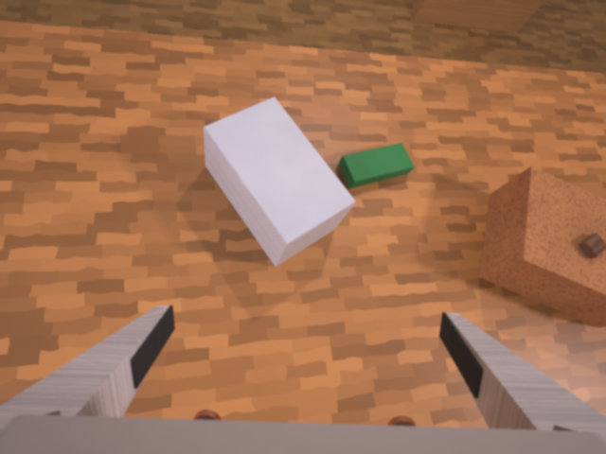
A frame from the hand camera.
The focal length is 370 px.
* **farther-by the block located at 375,165 vs the point at 90,344:** 10.8 cm.
* **farther-by the point at 406,159 vs the box located at 275,179:** 10.3 cm.
* **range the block located at 375,165 to the box located at 275,179:** 14.2 cm.
